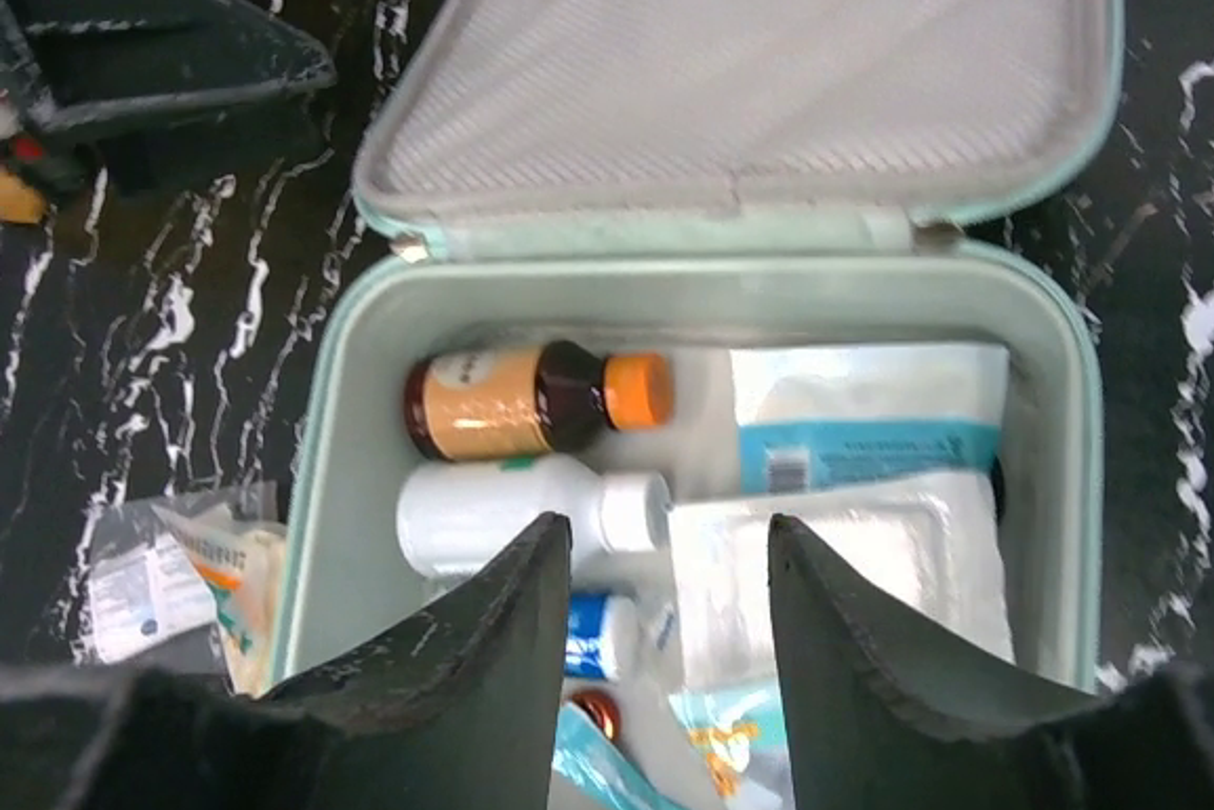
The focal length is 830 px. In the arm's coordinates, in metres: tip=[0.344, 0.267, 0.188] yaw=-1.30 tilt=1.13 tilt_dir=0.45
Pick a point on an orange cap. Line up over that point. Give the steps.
Orange cap: at (638, 388)
Where the gripper would land: (845, 582)
Gap right in the image ≈ -0.062 m
Gap up in the image ≈ 0.069 m
Image right, in the arm's axes = (cos(yaw), sin(yaw)) = (cos(-1.30), sin(-1.30)) = (0.267, -0.964)
Image up, in the arm's axes = (-sin(yaw), cos(yaw)) = (0.964, 0.267)
Move = gap right × image right + gap up × image up = -0.062 × (0.267, -0.964) + 0.069 × (0.964, 0.267) = (0.050, 0.078) m
New position = tip + move = (0.344, 0.267) + (0.050, 0.078) = (0.394, 0.345) m
Distance to move = √(0.050² + 0.078²) = 0.093 m
Already lined up (within 0.02 m)? 0.093 ≥ 0.02, so no
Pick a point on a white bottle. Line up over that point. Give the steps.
White bottle: at (459, 510)
Where the gripper would land: (845, 582)
Gap right in the image ≈ -0.132 m
Gap up in the image ≈ 0.028 m
Image right, in the arm's axes = (cos(yaw), sin(yaw)) = (cos(-1.30), sin(-1.30)) = (0.267, -0.964)
Image up, in the arm's axes = (-sin(yaw), cos(yaw)) = (0.964, 0.267)
Move = gap right × image right + gap up × image up = -0.132 × (0.267, -0.964) + 0.028 × (0.964, 0.267) = (-0.008, 0.135) m
New position = tip + move = (0.344, 0.267) + (-0.008, 0.135) = (0.336, 0.402) m
Distance to move = √((-0.008)² + 0.135²) = 0.135 m
Already lined up (within 0.02 m)? 0.135 ≥ 0.02, so no
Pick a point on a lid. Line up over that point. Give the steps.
Lid: at (615, 68)
Where the gripper would land: (845, 582)
Gap right in the image ≈ -0.057 m
Gap up in the image ≈ 0.178 m
Image right, in the arm's axes = (cos(yaw), sin(yaw)) = (cos(-1.30), sin(-1.30)) = (0.267, -0.964)
Image up, in the arm's axes = (-sin(yaw), cos(yaw)) = (0.964, 0.267)
Move = gap right × image right + gap up × image up = -0.057 × (0.267, -0.964) + 0.178 × (0.964, 0.267) = (0.156, 0.102) m
New position = tip + move = (0.344, 0.267) + (0.156, 0.102) = (0.500, 0.369) m
Distance to move = √(0.156² + 0.102²) = 0.186 m
Already lined up (within 0.02 m)? 0.186 ≥ 0.02, so no
